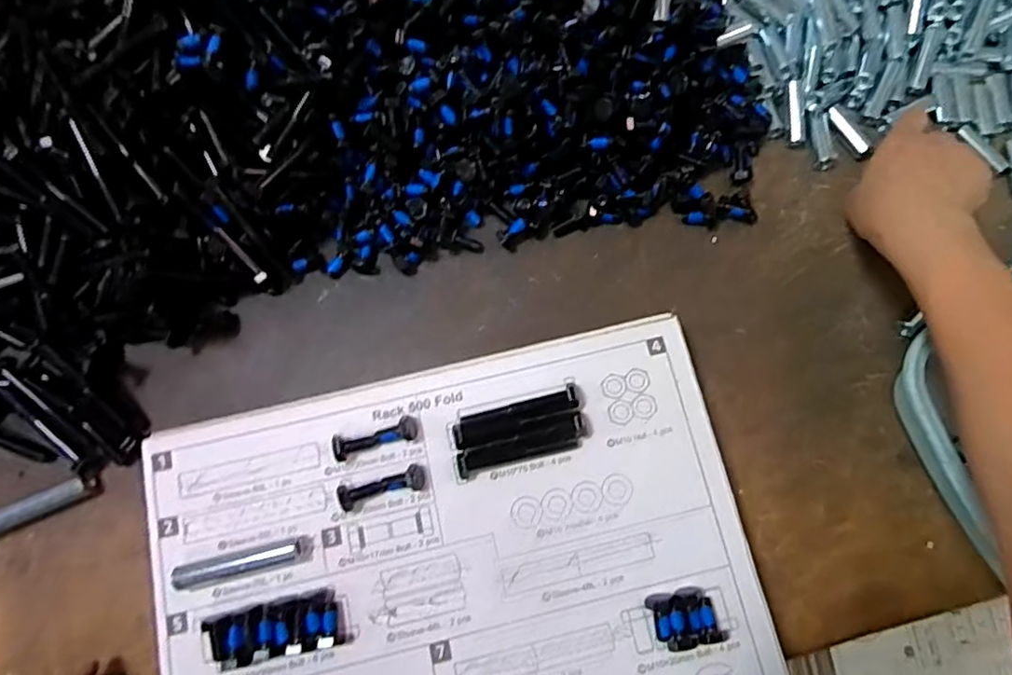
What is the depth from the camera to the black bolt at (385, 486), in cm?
37.0
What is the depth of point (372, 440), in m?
0.365
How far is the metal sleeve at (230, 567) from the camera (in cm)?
35.5
